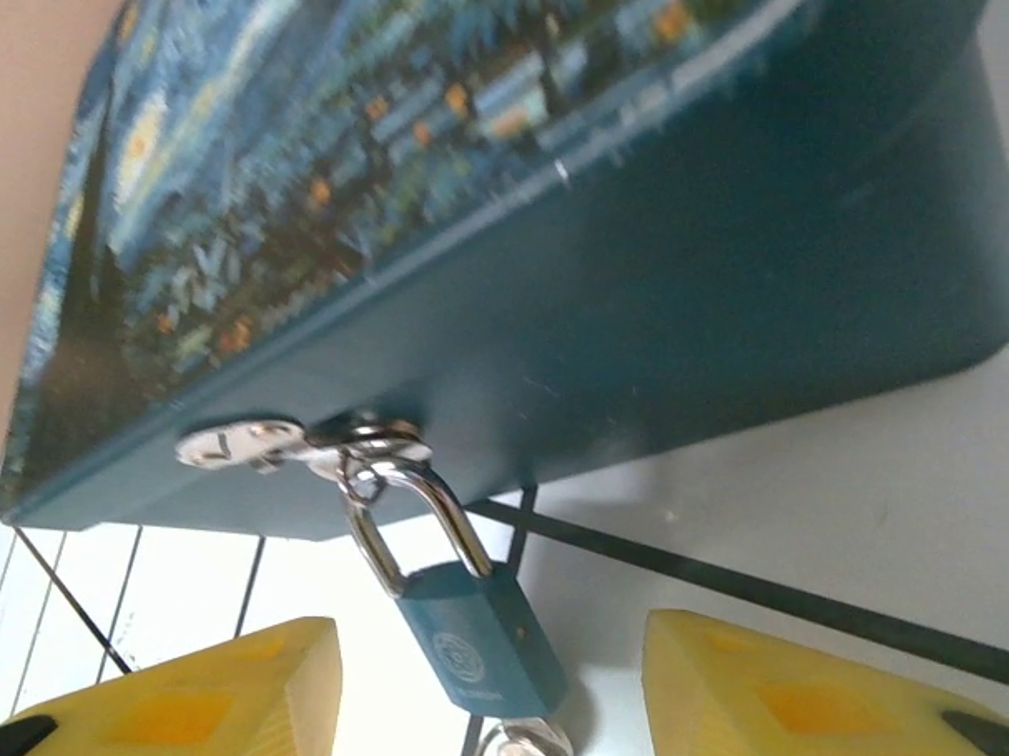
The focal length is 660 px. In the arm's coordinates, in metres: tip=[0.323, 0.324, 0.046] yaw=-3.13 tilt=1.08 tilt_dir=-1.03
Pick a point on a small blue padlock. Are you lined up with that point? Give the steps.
Small blue padlock: pixel (467, 613)
Going straight down, the gripper lands at: (543, 650)
Error right in the picture ~ -0.008 m
Error up in the picture ~ 0.005 m
Picture right, in the arm's axes = (cos(yaw), sin(yaw)) = (cos(-3.13), sin(-3.13)) = (-1.000, -0.012)
Picture up, in the arm's axes = (-sin(yaw), cos(yaw)) = (0.012, -1.000)
Move = error right * picture right + error up * picture up = -0.008 * (-1.000, -0.012) + 0.005 * (0.012, -1.000) = (0.008, -0.005) m
Goal = tip + move = (0.323, 0.324) + (0.008, -0.005) = (0.331, 0.319) m
Length of the move = sqrt(0.008**2 + (-0.005)**2) = 0.009 m
Lined up (within 0.02 m)? 0.009 < 0.02, so yes
